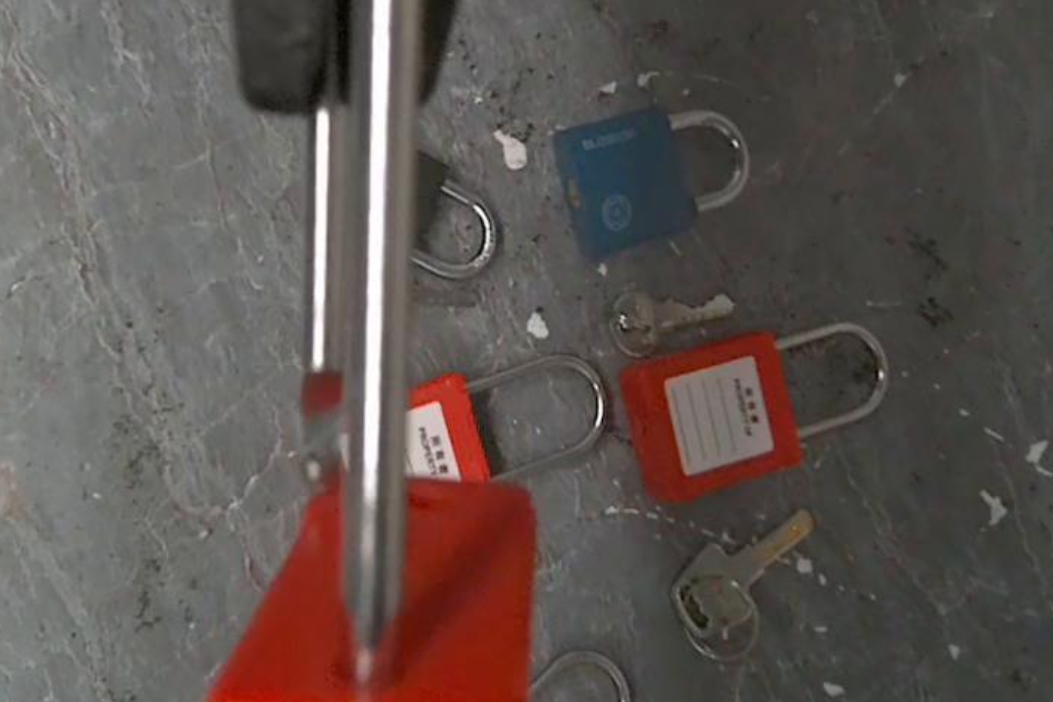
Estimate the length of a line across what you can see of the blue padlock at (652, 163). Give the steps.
True size ≈ 3.8 cm
Edge pixels: (638, 110), (673, 235)
Size in pixels = √((673 - 638)² + (235 - 110)²) = 130 px
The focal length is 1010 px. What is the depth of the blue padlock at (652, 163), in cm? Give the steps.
Depth = focal length × true size / size in pixels = 1010 × 3.8 / 130 = 29.5 cm
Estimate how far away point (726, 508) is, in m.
0.320
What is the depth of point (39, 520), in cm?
27.9
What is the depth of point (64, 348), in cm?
28.5
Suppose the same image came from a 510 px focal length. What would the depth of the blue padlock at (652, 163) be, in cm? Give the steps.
Depth = focal length × true size / size in pixels = 510 × 3.8 / 130 = 14.9 cm
